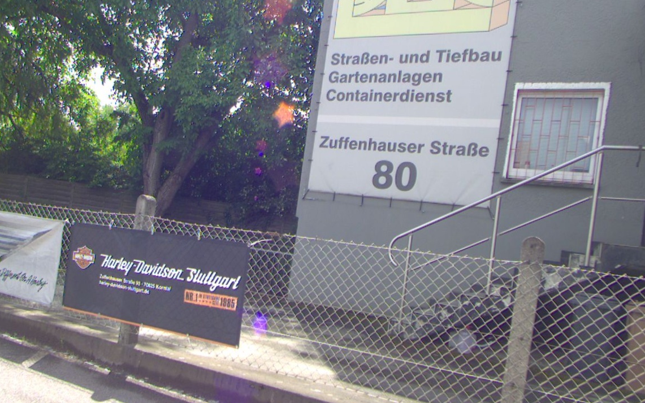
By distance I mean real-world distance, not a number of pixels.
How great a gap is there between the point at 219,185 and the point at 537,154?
524 inches

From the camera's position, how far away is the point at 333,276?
9.56 m

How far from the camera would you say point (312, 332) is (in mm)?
7172

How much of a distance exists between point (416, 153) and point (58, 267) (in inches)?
235

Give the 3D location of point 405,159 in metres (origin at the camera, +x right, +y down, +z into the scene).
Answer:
(1.30, -0.64, 9.34)

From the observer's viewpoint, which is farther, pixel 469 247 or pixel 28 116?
pixel 28 116

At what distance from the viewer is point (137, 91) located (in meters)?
15.0

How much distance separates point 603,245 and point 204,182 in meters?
12.3

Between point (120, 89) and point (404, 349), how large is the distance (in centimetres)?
1254

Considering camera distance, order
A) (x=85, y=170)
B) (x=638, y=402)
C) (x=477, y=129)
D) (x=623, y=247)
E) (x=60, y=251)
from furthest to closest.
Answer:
1. (x=85, y=170)
2. (x=477, y=129)
3. (x=623, y=247)
4. (x=638, y=402)
5. (x=60, y=251)

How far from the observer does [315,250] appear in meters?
9.76

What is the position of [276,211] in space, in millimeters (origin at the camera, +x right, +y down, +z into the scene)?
(-1395, 290, 16551)

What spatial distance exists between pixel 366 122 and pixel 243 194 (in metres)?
7.78

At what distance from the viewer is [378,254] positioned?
9.32m

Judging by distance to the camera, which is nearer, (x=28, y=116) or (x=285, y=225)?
(x=285, y=225)

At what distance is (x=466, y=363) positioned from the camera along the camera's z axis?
6.63 m

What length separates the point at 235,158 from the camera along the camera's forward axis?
1808 cm

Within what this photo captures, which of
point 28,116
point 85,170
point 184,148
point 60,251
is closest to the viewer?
point 60,251

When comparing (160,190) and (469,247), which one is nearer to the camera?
(469,247)

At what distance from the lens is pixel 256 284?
13.8 ft

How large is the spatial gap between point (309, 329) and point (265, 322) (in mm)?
608

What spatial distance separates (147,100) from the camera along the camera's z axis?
53.5ft

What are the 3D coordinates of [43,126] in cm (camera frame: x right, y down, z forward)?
(-1197, -312, 2281)
